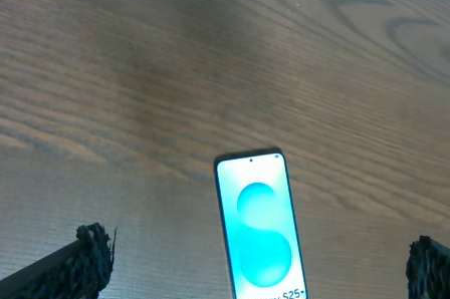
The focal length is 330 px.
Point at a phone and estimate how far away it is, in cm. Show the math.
Pixel: (251, 173)
Opposite edges: (225, 240), (295, 228)
Size in the image = sqrt((295 - 225)^2 + (240 - 228)^2) = 71 px
True size ≈ 7.3 cm
Distance = focal length * true size / size in the image = 330 * 7.3 / 71 = 33.9 cm
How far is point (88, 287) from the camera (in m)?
0.09
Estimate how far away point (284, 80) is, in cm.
36.6
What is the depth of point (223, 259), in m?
0.31
